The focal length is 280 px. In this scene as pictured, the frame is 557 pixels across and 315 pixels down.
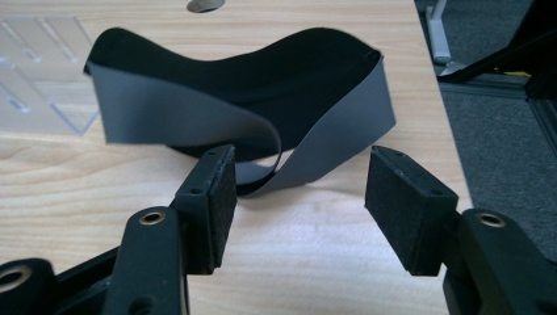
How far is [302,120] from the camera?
0.711 ft

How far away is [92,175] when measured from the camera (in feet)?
0.663

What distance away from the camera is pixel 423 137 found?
7.83 inches

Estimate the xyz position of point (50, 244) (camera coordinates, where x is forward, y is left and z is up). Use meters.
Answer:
(0.171, 0.137, -0.053)

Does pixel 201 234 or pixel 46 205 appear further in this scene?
pixel 46 205

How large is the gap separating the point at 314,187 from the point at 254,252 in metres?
0.056

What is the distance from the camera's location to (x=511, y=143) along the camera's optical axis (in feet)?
3.020

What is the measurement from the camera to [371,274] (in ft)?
0.482

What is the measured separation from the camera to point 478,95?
106.2 centimetres

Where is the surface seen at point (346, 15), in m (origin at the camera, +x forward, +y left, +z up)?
(0.312, -0.079, 0.158)

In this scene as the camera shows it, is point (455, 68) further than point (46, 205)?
Yes

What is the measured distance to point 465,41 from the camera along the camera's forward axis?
4.199 ft

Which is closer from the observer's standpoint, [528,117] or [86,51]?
[86,51]

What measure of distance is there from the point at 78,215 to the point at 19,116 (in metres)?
0.105

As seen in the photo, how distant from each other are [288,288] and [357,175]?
83mm

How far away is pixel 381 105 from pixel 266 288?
11.7cm

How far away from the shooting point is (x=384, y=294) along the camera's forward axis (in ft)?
0.462
